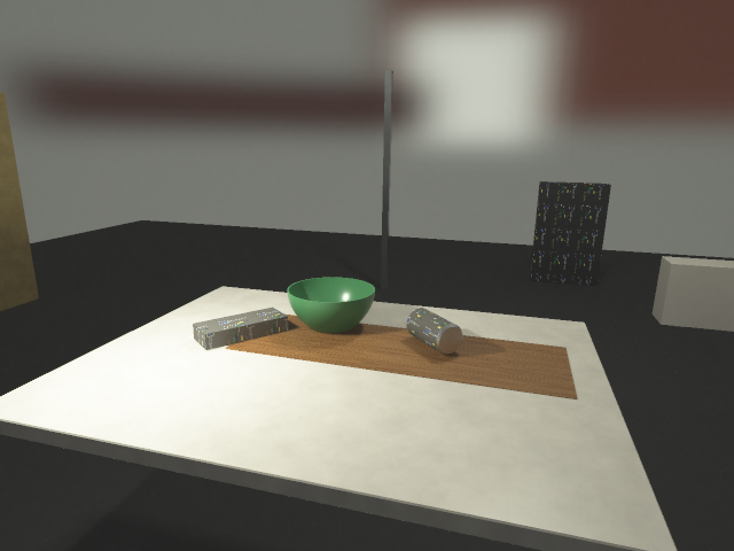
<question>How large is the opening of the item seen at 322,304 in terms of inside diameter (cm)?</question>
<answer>20 cm</answer>
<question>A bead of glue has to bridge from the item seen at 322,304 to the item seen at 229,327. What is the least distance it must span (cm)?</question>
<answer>2 cm</answer>
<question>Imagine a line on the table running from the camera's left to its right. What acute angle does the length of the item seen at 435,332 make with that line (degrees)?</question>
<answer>63 deg</answer>
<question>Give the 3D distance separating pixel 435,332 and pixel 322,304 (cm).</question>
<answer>24 cm</answer>
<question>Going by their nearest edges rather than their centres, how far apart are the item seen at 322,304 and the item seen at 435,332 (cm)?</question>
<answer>9 cm</answer>
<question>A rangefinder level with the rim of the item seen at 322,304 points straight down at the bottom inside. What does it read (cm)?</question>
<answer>9 cm</answer>
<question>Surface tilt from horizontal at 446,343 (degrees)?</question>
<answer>90 deg</answer>
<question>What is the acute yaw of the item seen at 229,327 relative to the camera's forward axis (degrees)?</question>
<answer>53 deg</answer>
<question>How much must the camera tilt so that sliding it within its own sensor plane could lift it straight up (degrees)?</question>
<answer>15 deg</answer>
